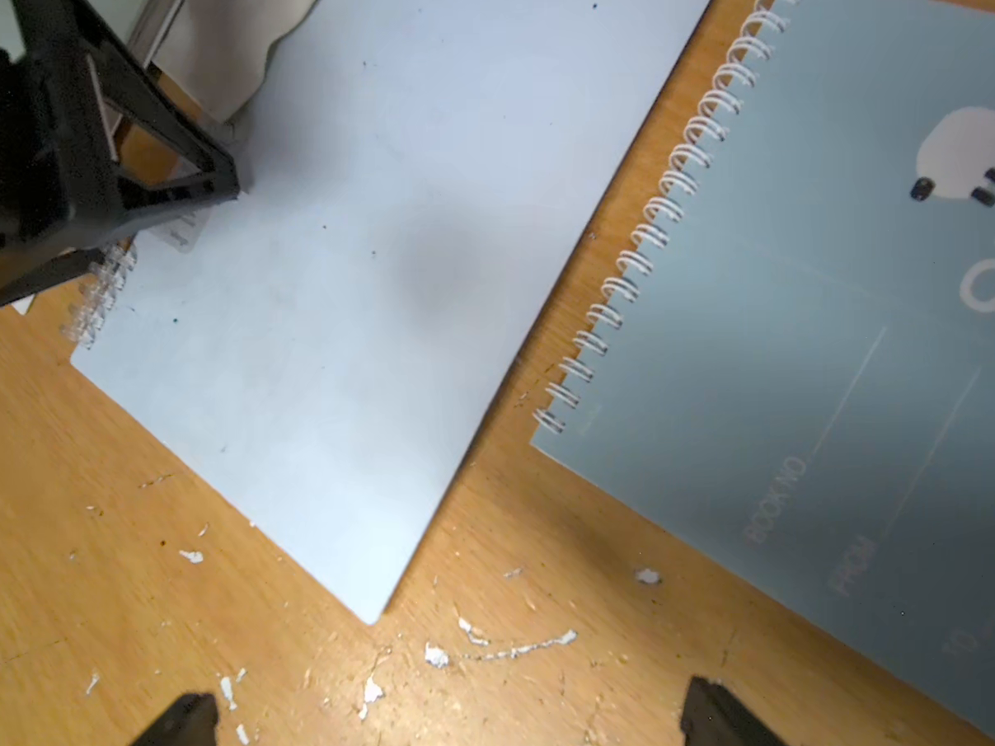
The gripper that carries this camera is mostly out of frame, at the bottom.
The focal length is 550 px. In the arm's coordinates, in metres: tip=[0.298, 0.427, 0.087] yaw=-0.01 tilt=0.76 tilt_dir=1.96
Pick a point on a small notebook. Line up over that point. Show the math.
Small notebook: at (891, 373)
Going straight down, the gripper lands at: (522, 647)
Gap right in the image ≈ 0.097 m
Gap up in the image ≈ 0.068 m
Image right, in the arm's axes = (cos(yaw), sin(yaw)) = (cos(-0.01), sin(-0.01)) = (1.000, -0.010)
Image up, in the arm's axes = (-sin(yaw), cos(yaw)) = (0.010, 1.000)
Move = gap right × image right + gap up × image up = 0.097 × (1.000, -0.010) + 0.068 × (0.010, 1.000) = (0.098, 0.067) m
Target = tip + move = (0.298, 0.427) + (0.098, 0.067) = (0.396, 0.494) m
Length of the move = √(0.098² + 0.067²) = 0.119 m
Lined up before moving (within 0.02 m)? 0.119 ≥ 0.02, so no
